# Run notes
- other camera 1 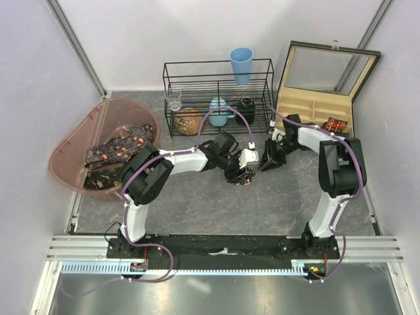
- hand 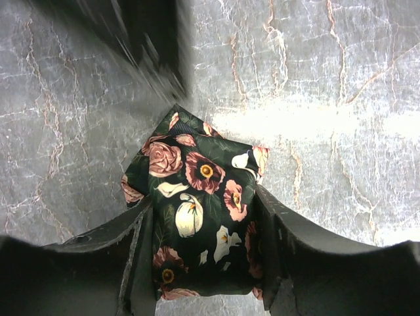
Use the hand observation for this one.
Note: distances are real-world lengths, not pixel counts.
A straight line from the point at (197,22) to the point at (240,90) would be 5 cm long.
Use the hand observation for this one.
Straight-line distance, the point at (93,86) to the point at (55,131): 4 cm.
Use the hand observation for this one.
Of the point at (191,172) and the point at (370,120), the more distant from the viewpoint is the point at (370,120).
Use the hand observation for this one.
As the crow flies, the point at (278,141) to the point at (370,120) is 6 cm.
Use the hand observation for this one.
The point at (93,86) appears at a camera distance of 16 cm.
